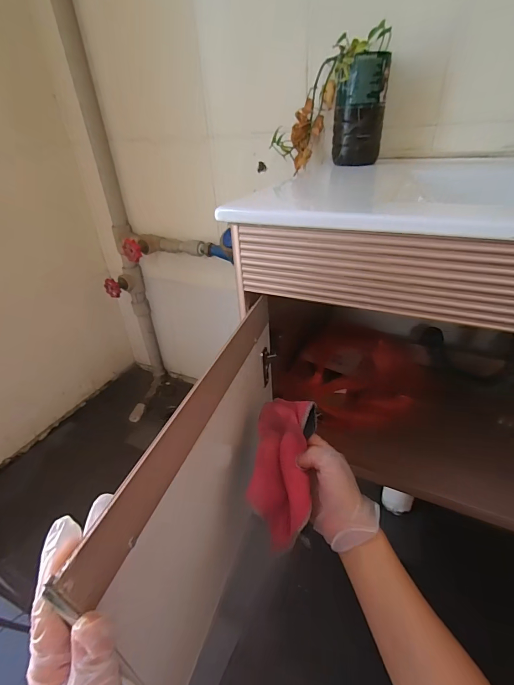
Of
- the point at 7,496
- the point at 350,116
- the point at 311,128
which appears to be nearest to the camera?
the point at 350,116

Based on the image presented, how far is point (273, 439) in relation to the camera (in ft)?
1.255

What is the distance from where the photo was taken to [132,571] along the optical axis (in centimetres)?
32.7

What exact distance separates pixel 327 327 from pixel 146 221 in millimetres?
675

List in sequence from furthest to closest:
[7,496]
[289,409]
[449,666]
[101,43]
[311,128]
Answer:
[7,496], [101,43], [311,128], [289,409], [449,666]

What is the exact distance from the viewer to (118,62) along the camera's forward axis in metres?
0.887

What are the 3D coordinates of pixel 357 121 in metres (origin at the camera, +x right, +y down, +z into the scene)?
(0.176, -0.385, 0.614)

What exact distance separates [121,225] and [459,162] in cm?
89.0

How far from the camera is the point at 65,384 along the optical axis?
1224mm

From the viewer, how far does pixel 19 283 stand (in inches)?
44.62

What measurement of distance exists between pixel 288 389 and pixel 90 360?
960 millimetres

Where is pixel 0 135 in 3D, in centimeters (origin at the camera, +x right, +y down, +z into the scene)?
(-80.2, -64.8, 109.8)

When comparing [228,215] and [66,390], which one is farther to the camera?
[66,390]

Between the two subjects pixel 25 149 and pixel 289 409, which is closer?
pixel 289 409

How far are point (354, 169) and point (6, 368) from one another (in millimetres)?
1119

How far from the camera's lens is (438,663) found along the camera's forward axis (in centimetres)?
27.3

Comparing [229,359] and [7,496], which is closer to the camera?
[229,359]

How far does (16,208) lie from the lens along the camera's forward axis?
3.754 ft

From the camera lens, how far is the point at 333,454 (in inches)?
14.61

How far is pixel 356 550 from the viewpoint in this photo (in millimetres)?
337

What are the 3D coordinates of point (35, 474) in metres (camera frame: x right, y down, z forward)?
(-0.744, 0.447, 1.151)

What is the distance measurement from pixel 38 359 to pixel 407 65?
49.49 inches

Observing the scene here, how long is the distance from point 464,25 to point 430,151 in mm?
174
